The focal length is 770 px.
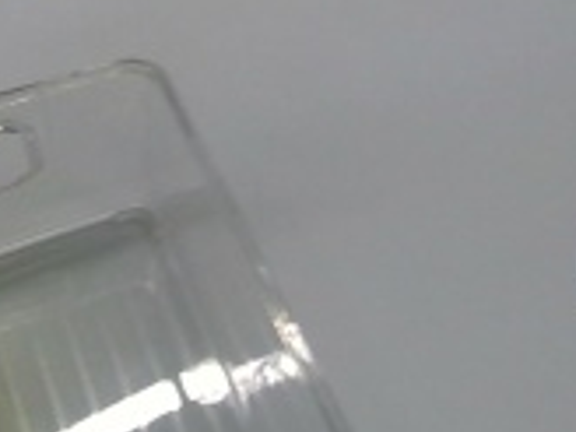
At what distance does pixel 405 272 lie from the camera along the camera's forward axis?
25.6 cm

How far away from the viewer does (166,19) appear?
29.1cm

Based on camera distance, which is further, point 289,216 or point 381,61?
point 381,61

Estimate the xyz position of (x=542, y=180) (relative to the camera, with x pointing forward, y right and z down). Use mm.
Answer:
(281, 90, -13)

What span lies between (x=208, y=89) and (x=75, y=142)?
0.251 feet

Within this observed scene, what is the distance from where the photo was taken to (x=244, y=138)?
271 millimetres

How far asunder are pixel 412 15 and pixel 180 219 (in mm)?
142

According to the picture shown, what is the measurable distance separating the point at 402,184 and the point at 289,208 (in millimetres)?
42

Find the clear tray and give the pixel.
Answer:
(212, 317)

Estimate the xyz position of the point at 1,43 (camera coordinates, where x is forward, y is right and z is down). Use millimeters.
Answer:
(275, -107, -64)

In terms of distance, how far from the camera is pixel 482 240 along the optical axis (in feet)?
0.873

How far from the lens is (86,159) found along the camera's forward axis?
228mm

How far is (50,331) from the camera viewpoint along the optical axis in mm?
227

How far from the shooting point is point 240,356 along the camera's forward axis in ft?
0.726

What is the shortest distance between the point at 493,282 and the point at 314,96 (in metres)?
0.091

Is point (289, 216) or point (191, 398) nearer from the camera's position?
point (191, 398)

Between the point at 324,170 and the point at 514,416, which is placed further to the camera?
the point at 324,170

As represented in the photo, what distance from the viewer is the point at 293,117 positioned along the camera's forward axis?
27.8 cm
